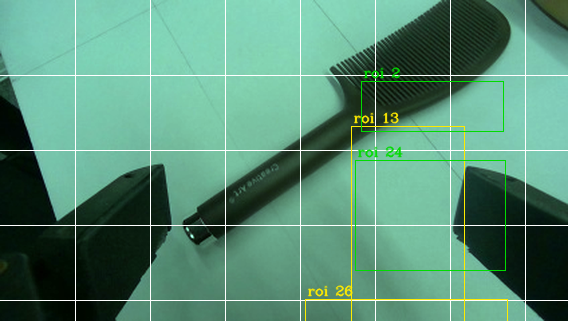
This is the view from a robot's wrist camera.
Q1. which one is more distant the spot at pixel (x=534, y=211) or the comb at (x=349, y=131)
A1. The comb at (x=349, y=131).

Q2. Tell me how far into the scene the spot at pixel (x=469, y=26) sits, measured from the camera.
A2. ~0.171 metres.

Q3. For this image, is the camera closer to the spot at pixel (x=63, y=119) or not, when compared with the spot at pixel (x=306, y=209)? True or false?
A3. False.

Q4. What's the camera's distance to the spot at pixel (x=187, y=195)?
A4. ~0.162 metres.

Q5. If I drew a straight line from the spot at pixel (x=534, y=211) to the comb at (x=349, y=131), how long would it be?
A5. ~0.091 metres.

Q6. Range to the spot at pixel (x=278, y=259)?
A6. ~0.149 metres.

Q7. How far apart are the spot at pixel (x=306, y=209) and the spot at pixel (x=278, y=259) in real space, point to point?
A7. ~0.030 metres.

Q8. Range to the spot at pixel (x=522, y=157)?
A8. ~0.153 metres.

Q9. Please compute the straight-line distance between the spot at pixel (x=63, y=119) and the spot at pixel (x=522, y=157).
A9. ~0.267 metres.

